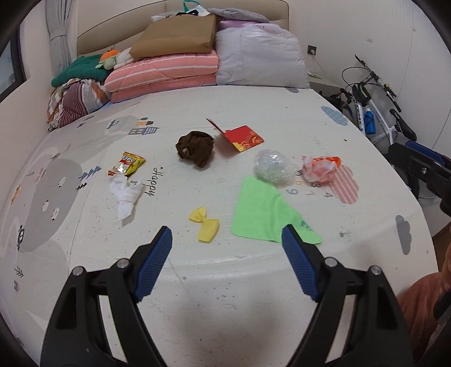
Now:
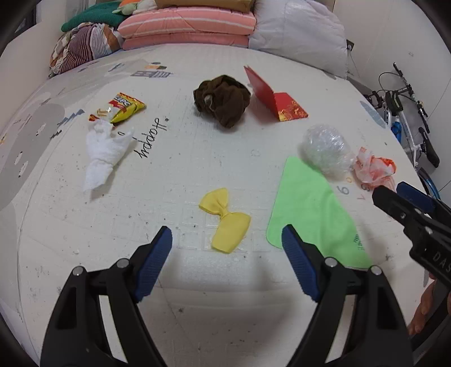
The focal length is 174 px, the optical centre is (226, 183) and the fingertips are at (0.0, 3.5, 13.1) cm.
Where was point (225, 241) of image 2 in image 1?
[206, 236]
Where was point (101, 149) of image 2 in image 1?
[123, 194]
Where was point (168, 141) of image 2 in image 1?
[165, 182]
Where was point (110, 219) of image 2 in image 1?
[137, 235]
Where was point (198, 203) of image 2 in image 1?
[188, 217]
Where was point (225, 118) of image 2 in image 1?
[198, 161]
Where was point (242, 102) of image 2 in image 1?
[207, 148]
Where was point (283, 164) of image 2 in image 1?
[241, 183]
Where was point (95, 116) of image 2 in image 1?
[112, 172]
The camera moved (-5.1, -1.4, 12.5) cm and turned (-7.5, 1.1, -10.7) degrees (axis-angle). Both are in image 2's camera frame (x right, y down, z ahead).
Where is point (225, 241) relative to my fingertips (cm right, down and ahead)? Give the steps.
Same point in image 1: (206, 236)
Lens distortion: small
With the camera's turn undone = (206, 236) rotated by (7.5, -1.1, 10.7) degrees = (196, 207)
Parallax in y = 207 − 241 = -34 px
Pixels from centre = 207 − 183 = 24 px
Depth = (focal length × move down − pixels from centre × move ahead) / parallax = (174 × (-1.4) − 24 × 12.5) / (-34) = (-243.6 − 300) / (-34) = -543.6 / (-34) = 16.0 cm
Right of the camera ≈ -0.1 cm
Down from the camera ≈ 5.5 cm
From the fingertips = (right, down, depth) − fingertips = (-0.1, 5.5, 16.0) − (0.0, 3.5, 13.1) = (-0.1, 2.0, 2.9) cm
If I closed now, would that point be between the fingertips? no
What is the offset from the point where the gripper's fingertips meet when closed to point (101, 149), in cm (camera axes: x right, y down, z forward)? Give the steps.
Same point in image 1: (123, 194)
Lens distortion: too large to triangulate
Depth ≈ 16.8 cm
Right of the camera ≈ -15.3 cm
Down from the camera ≈ -4.2 cm
From the fingertips = (right, down, depth) − fingertips = (-15.3, -4.2, 16.8) − (0.0, 3.5, 13.1) = (-15.3, -7.7, 3.7) cm
If I closed now, would that point be between the fingertips? no
